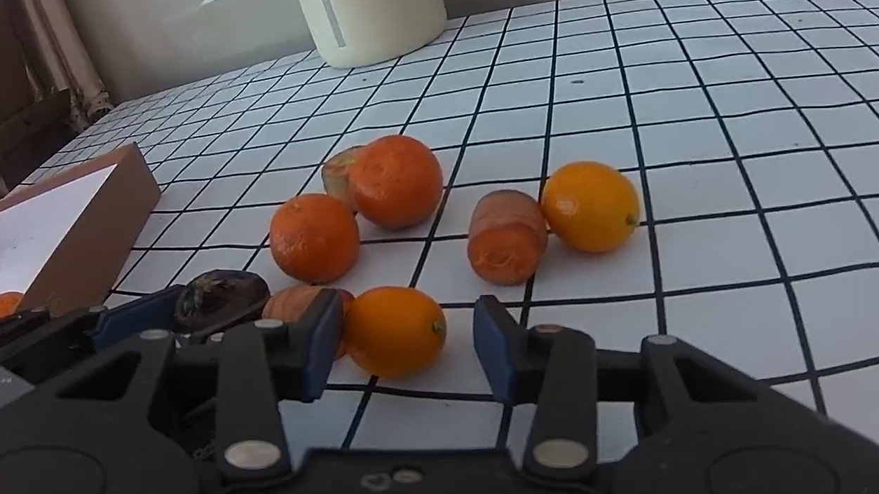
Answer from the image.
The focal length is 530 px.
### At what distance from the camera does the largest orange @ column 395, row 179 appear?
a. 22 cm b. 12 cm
a

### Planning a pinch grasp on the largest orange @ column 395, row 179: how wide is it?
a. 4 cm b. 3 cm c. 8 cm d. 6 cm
a

